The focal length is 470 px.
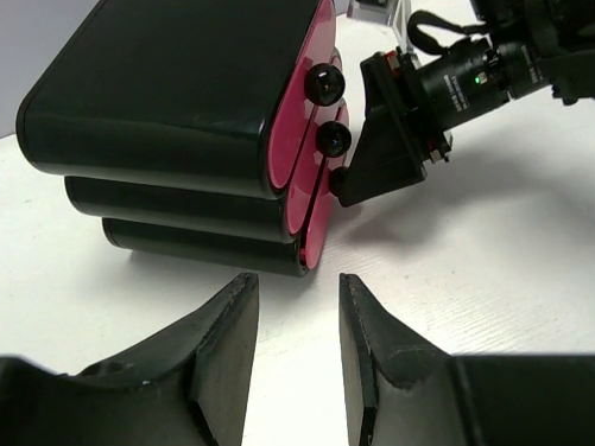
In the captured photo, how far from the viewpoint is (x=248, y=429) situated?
36.6 centimetres

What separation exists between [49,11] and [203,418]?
0.594 metres

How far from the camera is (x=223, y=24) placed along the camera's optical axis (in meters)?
0.353

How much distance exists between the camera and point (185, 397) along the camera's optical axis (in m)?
0.071

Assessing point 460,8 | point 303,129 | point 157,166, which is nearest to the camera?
point 157,166

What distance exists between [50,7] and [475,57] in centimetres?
46.9

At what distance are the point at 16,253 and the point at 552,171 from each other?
0.567 m

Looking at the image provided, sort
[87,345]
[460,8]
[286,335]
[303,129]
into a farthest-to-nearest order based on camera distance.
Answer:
[460,8] > [87,345] > [286,335] > [303,129]

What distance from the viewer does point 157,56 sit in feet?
1.140

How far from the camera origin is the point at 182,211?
36.2 cm

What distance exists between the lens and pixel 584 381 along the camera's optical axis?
0.104ft

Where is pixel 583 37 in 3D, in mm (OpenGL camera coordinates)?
(182, 118, -289)

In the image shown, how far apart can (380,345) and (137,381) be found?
0.043 meters

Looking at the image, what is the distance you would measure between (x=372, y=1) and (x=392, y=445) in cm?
36.9

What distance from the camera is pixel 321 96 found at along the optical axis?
33.5 cm

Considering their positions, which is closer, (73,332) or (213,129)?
(213,129)

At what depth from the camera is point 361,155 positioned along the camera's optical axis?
1.231 feet

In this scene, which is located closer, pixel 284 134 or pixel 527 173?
pixel 284 134

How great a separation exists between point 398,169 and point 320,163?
0.218ft

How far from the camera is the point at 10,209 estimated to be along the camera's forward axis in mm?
554

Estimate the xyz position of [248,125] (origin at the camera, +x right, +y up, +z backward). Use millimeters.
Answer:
(-30, 61, -295)

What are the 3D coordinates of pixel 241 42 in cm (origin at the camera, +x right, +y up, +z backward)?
(-4.0, 13.0, -33.8)

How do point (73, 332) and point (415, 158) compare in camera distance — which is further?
point (73, 332)
